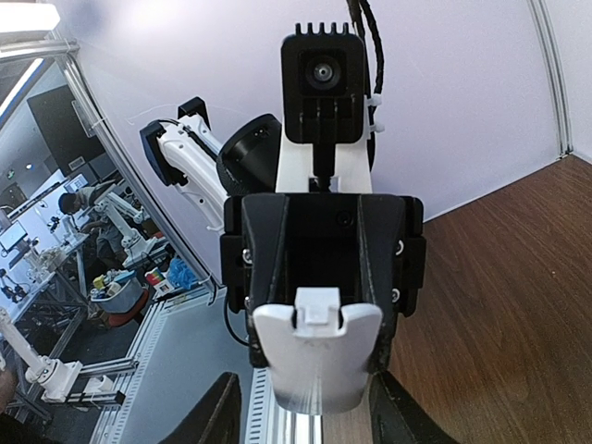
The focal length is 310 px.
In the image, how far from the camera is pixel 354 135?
13.6cm

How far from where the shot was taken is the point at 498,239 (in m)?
0.501

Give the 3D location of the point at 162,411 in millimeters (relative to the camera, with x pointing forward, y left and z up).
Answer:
(515, 281, -389)

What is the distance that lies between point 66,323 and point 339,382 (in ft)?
12.790

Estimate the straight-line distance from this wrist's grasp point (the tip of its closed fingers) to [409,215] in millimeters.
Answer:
94

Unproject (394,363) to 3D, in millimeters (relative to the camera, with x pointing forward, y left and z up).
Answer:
(416, -139, -212)

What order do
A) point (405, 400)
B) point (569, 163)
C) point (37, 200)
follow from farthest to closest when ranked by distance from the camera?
1. point (37, 200)
2. point (569, 163)
3. point (405, 400)

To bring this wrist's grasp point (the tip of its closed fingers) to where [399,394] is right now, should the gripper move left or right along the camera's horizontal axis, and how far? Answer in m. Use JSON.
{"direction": "right", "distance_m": 0.025}

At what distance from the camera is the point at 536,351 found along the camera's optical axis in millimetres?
308

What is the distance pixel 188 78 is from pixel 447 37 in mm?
534

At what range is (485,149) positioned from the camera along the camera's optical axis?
62.7cm

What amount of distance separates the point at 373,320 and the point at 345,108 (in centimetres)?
9.9

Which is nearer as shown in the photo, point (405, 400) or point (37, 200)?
point (405, 400)

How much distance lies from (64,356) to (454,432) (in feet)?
11.579

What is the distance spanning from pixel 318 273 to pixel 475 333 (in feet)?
1.212

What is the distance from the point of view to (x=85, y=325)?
108.53 inches

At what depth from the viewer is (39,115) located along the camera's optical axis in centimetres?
54.2

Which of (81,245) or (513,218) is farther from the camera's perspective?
(81,245)

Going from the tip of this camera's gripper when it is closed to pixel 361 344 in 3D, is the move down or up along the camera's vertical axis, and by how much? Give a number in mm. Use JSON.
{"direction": "up", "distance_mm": 29}

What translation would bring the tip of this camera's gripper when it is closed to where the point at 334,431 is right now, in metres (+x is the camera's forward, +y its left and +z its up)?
(0.272, -0.045, -0.237)

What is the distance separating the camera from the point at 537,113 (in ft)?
1.909

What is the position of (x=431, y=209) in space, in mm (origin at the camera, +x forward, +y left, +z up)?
(687, -305, 25)

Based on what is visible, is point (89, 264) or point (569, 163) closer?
point (569, 163)

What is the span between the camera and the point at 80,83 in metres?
0.549

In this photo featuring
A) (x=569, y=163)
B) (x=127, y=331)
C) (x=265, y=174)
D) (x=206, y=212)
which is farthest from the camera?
(x=127, y=331)

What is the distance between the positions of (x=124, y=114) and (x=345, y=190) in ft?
2.123

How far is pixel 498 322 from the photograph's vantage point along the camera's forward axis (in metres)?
0.377
